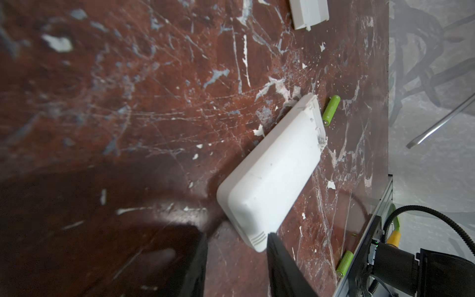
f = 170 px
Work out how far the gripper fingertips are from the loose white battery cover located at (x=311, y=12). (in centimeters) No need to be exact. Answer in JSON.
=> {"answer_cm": 19}
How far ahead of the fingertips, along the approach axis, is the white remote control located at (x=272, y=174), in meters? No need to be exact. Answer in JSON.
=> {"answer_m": 0.03}
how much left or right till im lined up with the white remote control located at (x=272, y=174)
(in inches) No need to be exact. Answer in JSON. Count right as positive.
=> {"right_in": 1}
